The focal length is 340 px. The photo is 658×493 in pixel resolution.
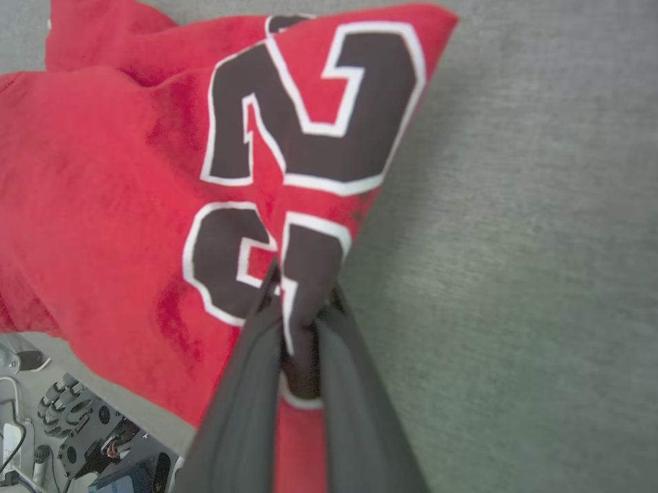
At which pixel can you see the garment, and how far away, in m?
(64, 205), 0.130 m

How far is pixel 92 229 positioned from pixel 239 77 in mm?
88

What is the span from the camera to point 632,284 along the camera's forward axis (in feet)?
0.312

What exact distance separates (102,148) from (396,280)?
125 mm

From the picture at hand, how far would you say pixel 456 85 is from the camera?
110 mm

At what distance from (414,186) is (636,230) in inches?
2.36

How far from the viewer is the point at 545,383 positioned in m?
0.102

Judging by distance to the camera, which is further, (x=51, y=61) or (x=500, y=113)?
(x=51, y=61)

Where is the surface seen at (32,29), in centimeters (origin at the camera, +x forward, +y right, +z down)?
(20.3, -20.6, -15.2)

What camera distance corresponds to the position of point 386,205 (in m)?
0.116

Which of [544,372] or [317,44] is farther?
[544,372]

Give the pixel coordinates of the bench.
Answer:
(545, 274)

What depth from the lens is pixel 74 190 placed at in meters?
0.129

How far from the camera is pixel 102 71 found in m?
0.128

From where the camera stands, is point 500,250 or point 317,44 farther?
point 500,250

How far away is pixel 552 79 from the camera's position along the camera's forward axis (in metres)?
0.102

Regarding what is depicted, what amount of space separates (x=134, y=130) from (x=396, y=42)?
0.330 feet

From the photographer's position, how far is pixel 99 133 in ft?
0.411

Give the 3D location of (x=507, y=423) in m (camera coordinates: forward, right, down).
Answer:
(0.106, 0.054, 0.054)
